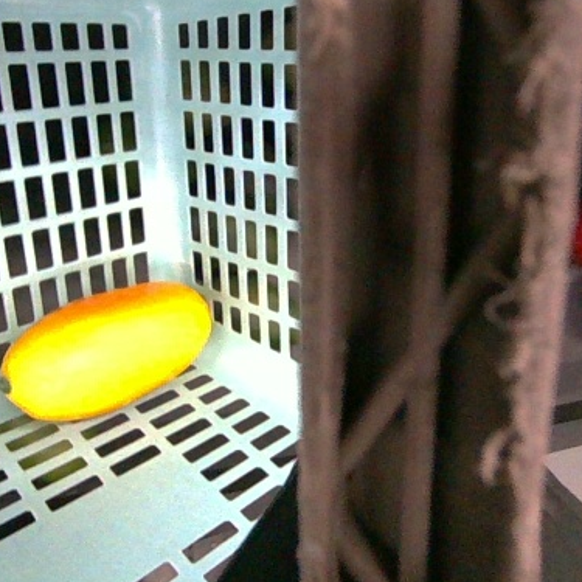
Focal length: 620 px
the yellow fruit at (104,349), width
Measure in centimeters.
5.5 cm
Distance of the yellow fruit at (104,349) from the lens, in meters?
0.290 m
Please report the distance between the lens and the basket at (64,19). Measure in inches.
11.6 in
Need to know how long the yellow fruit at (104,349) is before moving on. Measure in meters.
0.101 m
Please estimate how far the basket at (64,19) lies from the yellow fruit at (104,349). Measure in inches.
6.2 in
